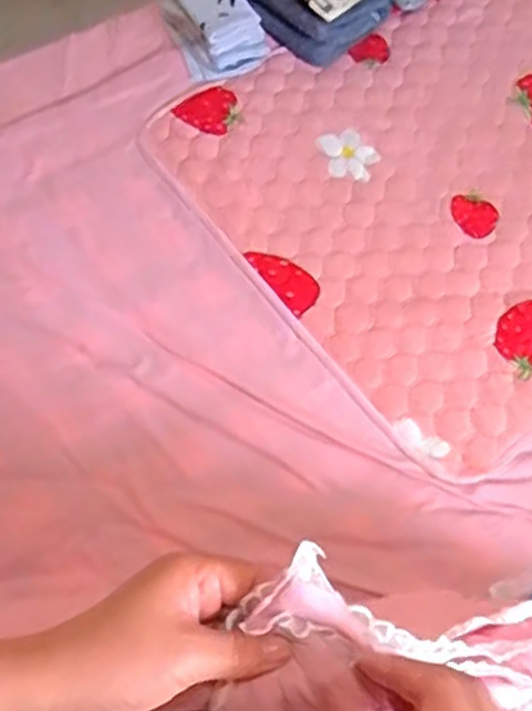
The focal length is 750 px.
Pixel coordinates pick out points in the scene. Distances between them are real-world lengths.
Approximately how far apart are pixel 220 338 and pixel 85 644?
64.4cm

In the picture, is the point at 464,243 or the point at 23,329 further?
the point at 464,243

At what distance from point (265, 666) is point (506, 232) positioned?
86.8 centimetres

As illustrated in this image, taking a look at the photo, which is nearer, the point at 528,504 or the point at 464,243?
the point at 528,504

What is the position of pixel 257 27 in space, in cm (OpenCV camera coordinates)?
(-1.3, -49.6, 114.3)

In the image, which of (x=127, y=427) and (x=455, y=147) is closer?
(x=127, y=427)

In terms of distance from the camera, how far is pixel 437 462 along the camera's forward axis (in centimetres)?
91.5

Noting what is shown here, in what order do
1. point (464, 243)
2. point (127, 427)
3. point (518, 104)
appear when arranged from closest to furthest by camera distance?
point (127, 427)
point (464, 243)
point (518, 104)

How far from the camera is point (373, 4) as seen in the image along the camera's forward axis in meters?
1.148

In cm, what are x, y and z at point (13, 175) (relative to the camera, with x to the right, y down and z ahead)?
(-35.3, -25.2, 104.8)

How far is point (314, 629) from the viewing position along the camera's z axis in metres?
0.355

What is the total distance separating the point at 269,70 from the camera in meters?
1.157

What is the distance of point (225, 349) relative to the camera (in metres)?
0.949

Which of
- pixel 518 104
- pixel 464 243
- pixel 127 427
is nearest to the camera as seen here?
pixel 127 427

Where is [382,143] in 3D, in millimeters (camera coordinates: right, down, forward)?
(174, -318, 1134)

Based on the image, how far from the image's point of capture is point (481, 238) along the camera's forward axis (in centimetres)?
107.5

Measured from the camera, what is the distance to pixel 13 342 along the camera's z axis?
941mm

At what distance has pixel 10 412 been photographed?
0.894 meters

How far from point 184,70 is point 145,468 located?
0.630 meters

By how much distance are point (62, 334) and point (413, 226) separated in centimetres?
50.7

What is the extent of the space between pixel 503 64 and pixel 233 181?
1.630ft

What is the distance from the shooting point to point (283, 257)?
102.9cm

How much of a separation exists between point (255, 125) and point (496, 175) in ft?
1.205
